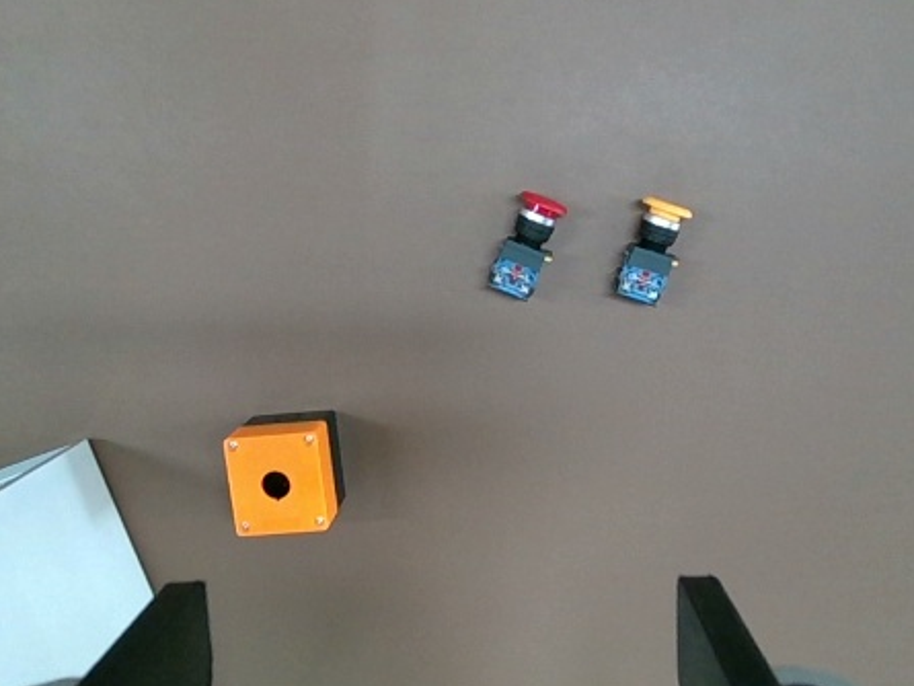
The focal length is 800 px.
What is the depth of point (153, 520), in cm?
66.9
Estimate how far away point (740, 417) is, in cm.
63.9
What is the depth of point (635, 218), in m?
0.62
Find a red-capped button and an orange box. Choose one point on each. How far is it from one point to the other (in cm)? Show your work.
Red-capped button: pixel (539, 202), depth ≈ 59.5 cm
Orange box: pixel (282, 459), depth ≈ 59.3 cm
Offset across the image ≈ 27.1 cm
Depth offset = 59.5 - 59.3 = 0.2 cm
Straight-line distance = sqrt(offset across the image^2 + depth offset^2) = sqrt(27.1^2 + 0.2^2) = 27.1 cm
